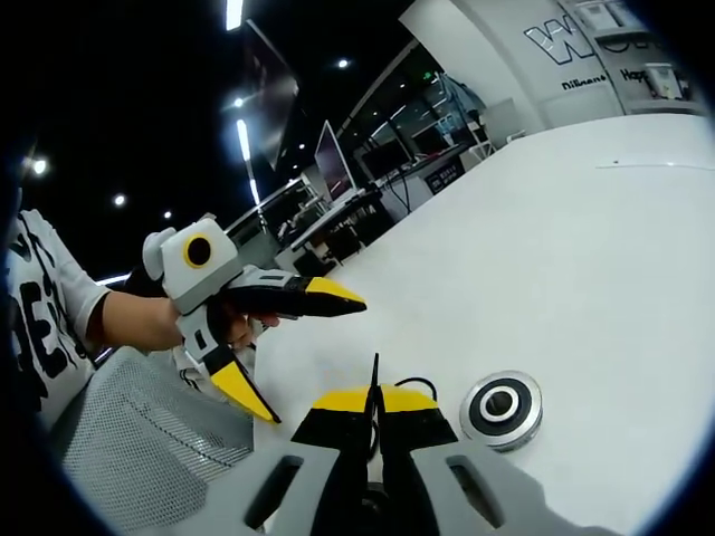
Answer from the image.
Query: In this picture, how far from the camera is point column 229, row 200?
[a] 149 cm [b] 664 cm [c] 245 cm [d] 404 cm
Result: d
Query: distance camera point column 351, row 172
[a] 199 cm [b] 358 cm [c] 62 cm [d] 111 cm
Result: c
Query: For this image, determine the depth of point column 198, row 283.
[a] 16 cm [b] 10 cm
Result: a
